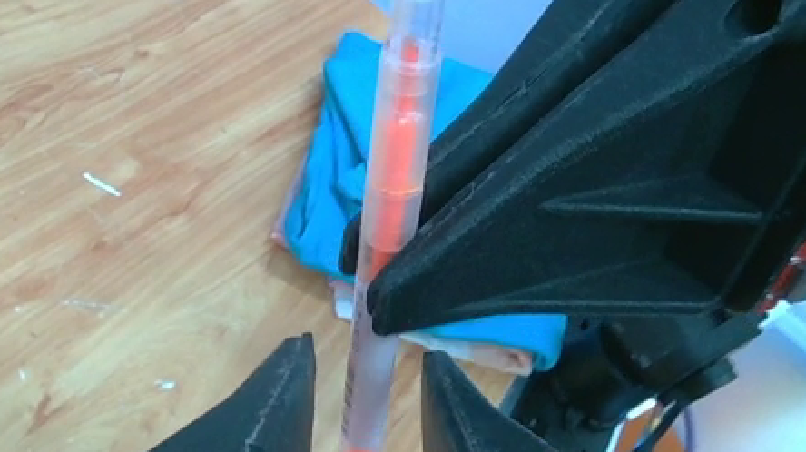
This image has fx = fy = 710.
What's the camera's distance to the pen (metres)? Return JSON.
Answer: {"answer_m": 0.104}
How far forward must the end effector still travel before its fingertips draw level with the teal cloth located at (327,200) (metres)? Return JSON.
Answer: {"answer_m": 0.267}
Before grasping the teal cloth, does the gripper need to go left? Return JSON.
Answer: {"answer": true}
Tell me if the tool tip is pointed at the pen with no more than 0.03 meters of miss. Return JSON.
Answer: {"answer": false}
